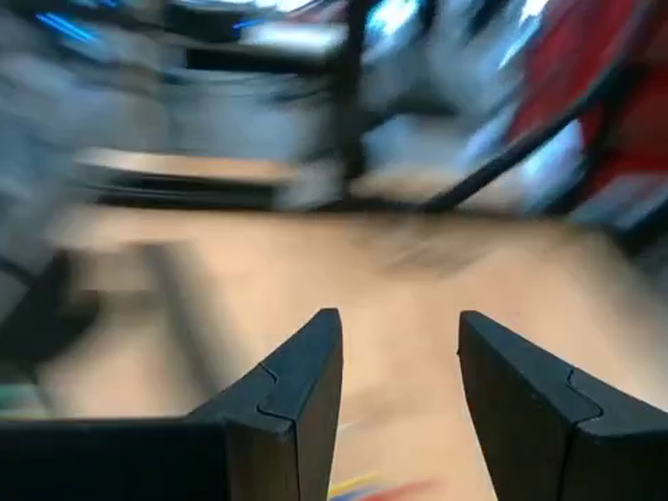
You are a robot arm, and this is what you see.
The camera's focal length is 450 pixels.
range to the spot at column 599, row 298	622 millimeters
Euclidean the spot at column 317, row 294–the spot at column 110, row 155	467 millimeters
farther from camera (the spot at column 487, row 356 vs the spot at column 84, row 317)	the spot at column 84, row 317
straight-line distance the spot at column 576, row 279 to the spot at column 281, row 350	688 millimeters
the spot at column 281, row 350 camera range	82 millimeters
